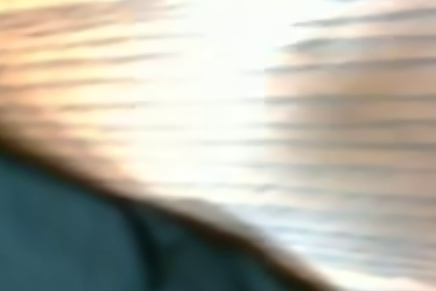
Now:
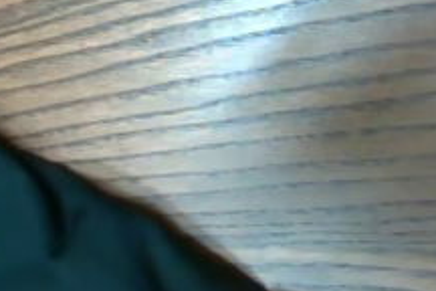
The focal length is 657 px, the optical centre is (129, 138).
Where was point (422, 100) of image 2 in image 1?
out of view
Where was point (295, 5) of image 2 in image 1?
out of view
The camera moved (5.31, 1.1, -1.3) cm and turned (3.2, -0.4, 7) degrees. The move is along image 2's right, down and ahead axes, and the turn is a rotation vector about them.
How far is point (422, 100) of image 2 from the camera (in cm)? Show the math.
Same point in image 1: out of view, so can't triangulate
Depth by eye: about 22.2 cm
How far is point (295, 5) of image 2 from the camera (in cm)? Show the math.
Same point in image 1: out of view, so can't triangulate
Depth by eye: about 22.9 cm
